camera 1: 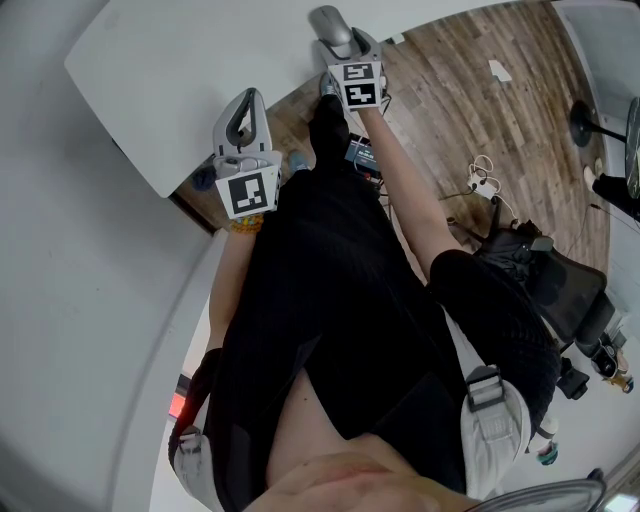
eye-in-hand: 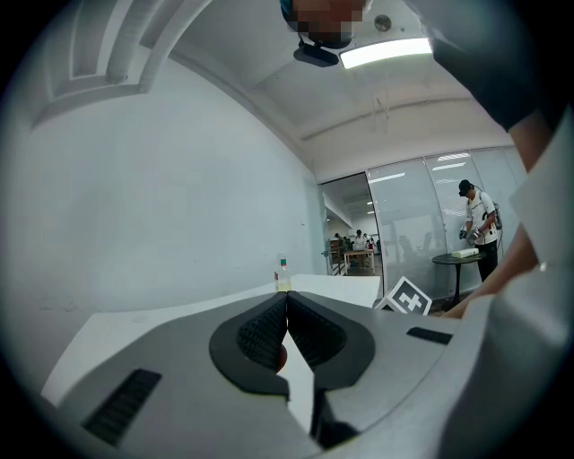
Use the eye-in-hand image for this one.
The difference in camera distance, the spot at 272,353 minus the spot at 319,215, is -226.1 cm.
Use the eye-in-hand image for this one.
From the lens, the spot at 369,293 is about 48.4 cm away.
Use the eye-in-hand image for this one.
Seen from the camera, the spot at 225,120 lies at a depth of 83.7 cm.
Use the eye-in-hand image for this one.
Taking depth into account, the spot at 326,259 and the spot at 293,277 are 154.8 cm apart.
